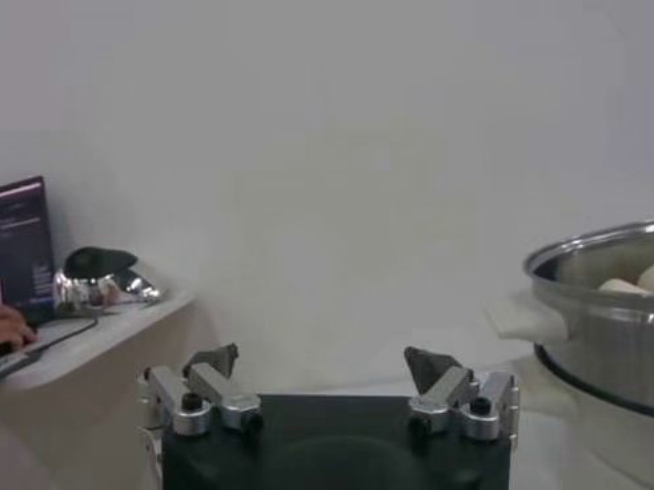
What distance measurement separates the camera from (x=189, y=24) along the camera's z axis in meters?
0.728

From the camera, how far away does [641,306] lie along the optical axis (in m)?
0.249

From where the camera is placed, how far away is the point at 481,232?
68.0cm

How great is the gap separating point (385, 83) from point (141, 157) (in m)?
0.440

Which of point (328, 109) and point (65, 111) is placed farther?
point (65, 111)

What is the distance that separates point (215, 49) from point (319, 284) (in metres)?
0.429

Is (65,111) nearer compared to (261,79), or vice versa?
(261,79)

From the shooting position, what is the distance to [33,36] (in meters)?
0.785

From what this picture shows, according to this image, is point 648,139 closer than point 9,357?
No

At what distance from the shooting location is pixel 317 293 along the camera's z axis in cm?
73.5

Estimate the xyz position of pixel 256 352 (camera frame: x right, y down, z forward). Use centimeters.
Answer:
(-12.5, 18.9, 76.6)

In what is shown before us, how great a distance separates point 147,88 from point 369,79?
0.389 m

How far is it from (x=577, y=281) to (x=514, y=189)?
0.897 feet

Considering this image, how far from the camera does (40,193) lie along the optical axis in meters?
0.789

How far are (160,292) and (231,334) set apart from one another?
0.479 ft

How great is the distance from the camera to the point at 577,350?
0.301m

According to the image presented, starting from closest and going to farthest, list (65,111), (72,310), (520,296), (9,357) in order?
(520,296)
(9,357)
(72,310)
(65,111)

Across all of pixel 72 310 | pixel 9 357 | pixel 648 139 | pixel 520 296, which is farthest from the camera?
pixel 72 310

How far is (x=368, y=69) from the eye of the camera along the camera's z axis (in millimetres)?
685

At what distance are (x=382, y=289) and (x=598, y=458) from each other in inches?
16.62

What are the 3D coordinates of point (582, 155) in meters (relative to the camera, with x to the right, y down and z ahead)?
(0.368, -0.129, 0.645)

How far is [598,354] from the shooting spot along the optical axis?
11.11 inches

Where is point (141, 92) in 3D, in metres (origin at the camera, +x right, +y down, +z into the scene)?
(-0.328, -0.269, 0.756)
